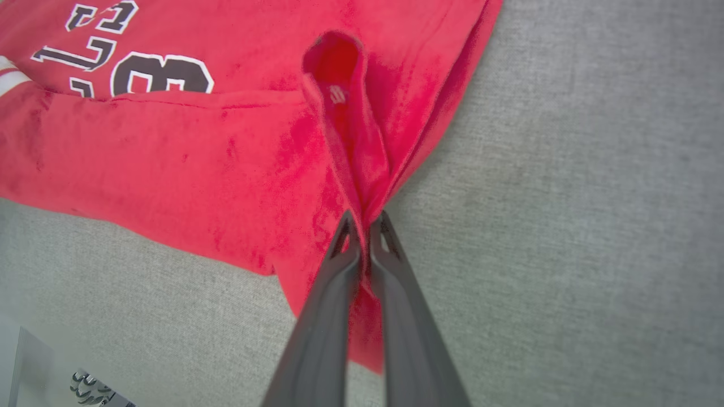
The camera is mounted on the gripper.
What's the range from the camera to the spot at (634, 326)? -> 4.1 in
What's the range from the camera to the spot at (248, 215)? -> 5.7 in
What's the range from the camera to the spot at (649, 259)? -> 4.0 in
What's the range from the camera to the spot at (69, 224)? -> 7.4 in
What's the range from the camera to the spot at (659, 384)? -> 4.0 in
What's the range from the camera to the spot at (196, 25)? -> 6.3 in
